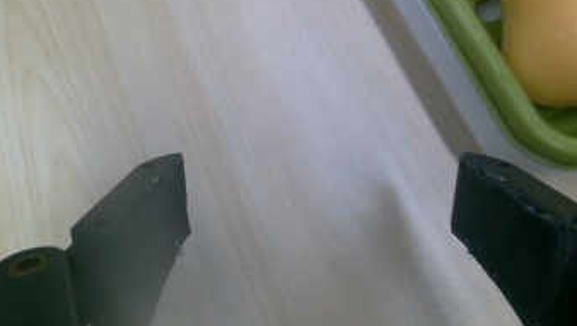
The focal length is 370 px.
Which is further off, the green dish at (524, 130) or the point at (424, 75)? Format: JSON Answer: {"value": "point at (424, 75)"}
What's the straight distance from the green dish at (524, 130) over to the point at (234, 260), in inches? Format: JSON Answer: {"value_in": 4.2}
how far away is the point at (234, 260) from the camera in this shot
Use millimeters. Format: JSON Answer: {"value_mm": 144}
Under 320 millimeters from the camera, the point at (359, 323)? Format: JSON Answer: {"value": true}
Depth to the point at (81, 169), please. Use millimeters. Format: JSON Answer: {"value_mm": 153}
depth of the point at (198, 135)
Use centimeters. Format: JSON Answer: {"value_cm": 15.2}
